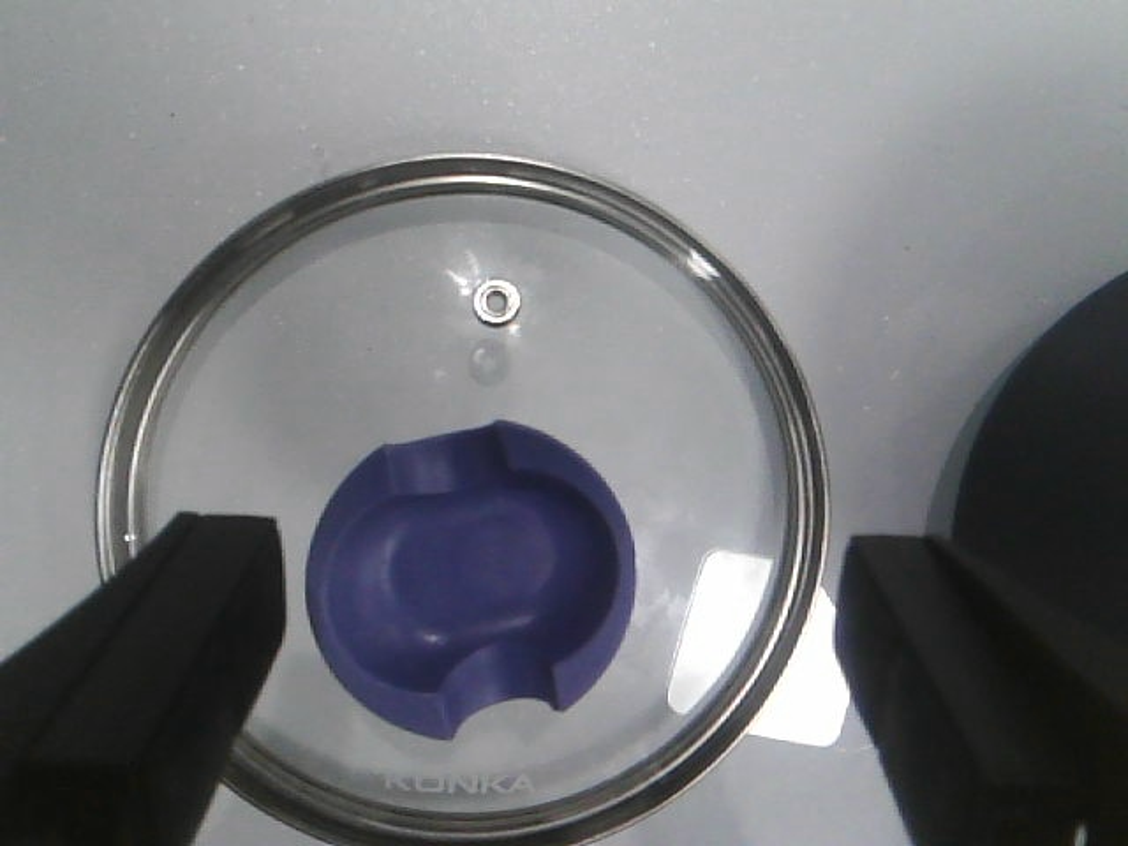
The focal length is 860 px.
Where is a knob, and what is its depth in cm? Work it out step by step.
Pixel: (471, 582)
Edges: (311, 619), (632, 537)
Span in pixels = sqrt((632 - 311)**2 + (619 - 537)**2) = 331 px
Physical span ~ 6.1 cm
Depth = focal length * physical span / span in pixels = 860 * 6.1 / 331 = 15.8 cm
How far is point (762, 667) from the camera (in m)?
0.223
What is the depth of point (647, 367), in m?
0.217
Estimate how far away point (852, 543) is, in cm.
10.3
